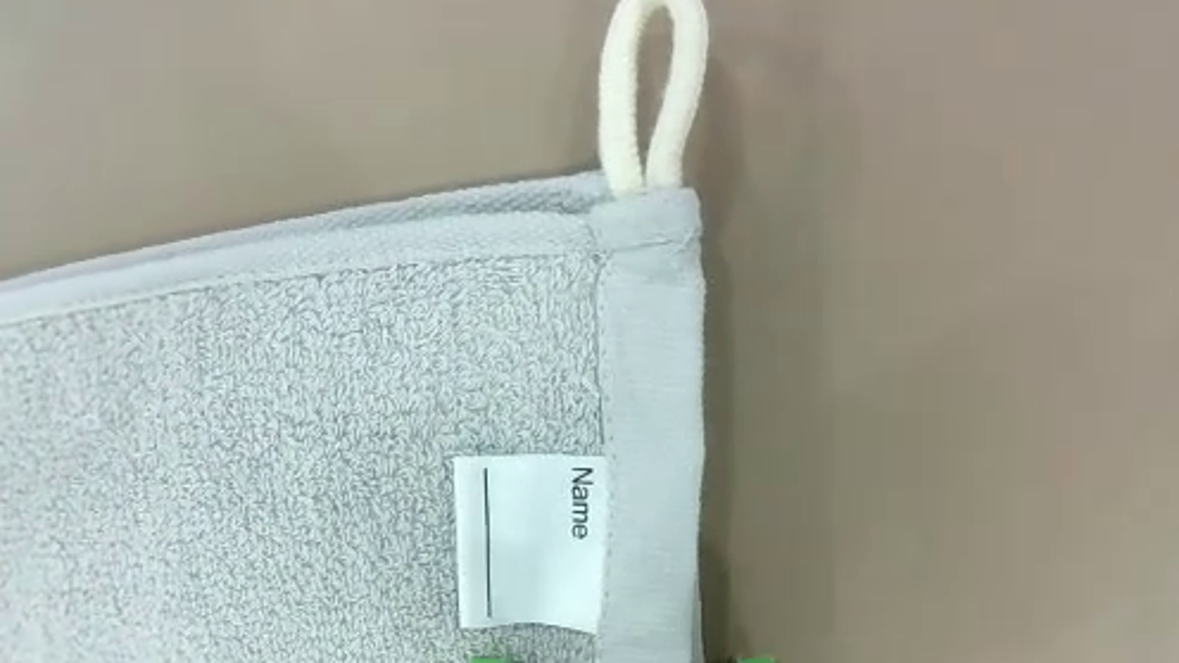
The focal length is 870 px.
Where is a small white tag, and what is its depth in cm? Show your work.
Pixel: (533, 514)
Edge pixels: (531, 457), (531, 621)
Size in the image = 621 - 457 = 164 px
Physical size: about 3.0 cm
Depth = focal length * physical size / size in the image = 870 * 3.0 / 164 = 15.9 cm
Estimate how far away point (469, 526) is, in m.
0.149
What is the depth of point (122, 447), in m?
0.160
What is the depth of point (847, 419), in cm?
14.5
